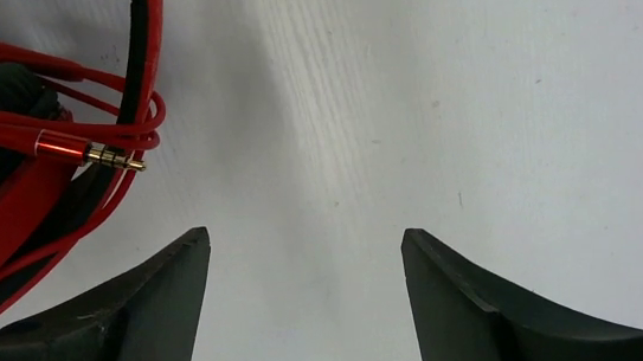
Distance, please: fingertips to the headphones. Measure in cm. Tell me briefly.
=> Straight-line range from the fingertips to the headphones: 8.4 centimeters.
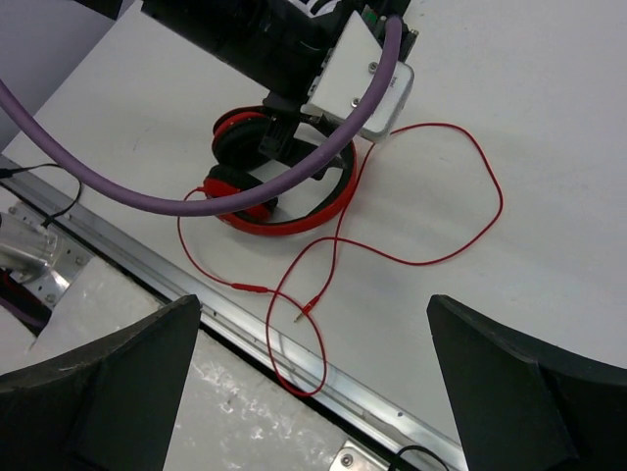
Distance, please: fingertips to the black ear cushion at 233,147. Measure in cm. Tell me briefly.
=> Straight-line range from the fingertips to the black ear cushion at 233,147: 35.3 centimeters.
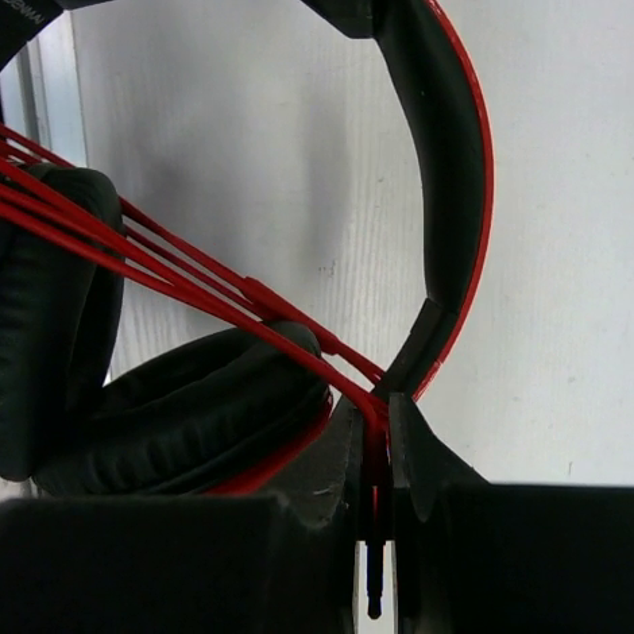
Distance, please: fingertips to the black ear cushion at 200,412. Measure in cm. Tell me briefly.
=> Straight-line range from the fingertips to the black ear cushion at 200,412: 4.7 centimeters.
